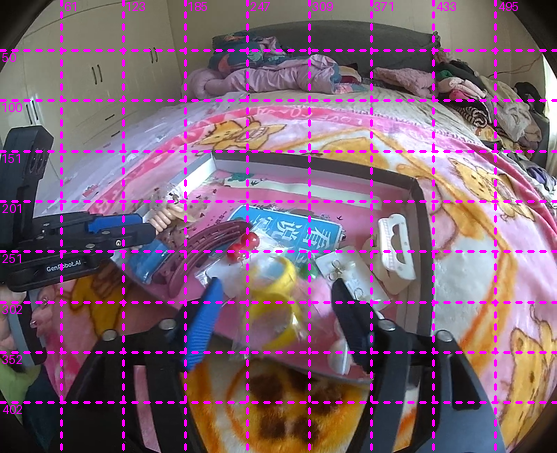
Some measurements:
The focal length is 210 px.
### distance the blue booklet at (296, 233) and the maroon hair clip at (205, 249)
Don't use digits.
Nine centimetres.

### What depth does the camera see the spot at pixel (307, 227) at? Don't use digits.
Twenty-two centimetres.

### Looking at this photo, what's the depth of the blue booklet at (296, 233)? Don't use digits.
Twenty-one centimetres.

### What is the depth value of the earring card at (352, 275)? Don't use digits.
Sixteen centimetres.

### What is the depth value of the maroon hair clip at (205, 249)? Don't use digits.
Nineteen centimetres.

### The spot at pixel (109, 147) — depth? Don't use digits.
Seventy-six centimetres.

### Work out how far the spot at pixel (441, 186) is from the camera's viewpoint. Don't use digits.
Twenty-six centimetres.

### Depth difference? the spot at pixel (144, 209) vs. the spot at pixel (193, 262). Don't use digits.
Five centimetres.

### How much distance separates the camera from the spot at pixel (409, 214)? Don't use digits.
Twenty-one centimetres.

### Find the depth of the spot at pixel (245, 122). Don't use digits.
Fifty-two centimetres.

